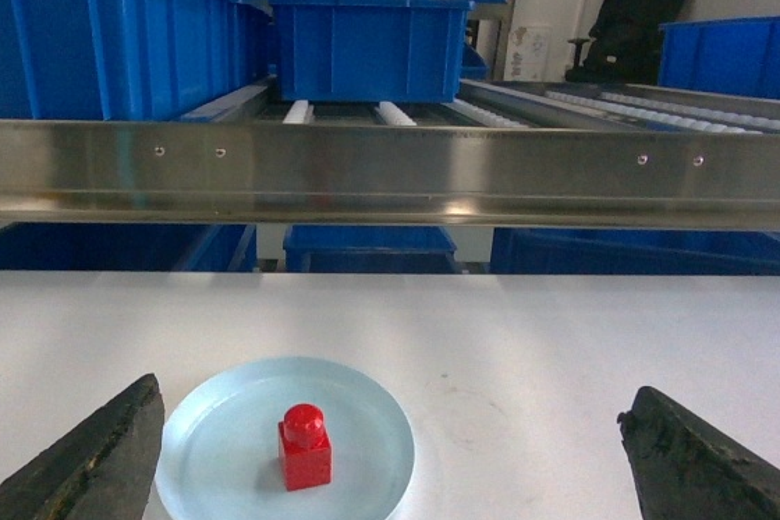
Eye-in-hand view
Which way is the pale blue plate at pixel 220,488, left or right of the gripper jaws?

I'd say left.

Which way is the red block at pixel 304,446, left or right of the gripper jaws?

I'd say left.

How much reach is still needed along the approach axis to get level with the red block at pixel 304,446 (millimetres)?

The red block at pixel 304,446 is 176 mm ahead.

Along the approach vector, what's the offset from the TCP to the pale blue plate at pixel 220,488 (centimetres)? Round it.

17 cm along the approach axis.

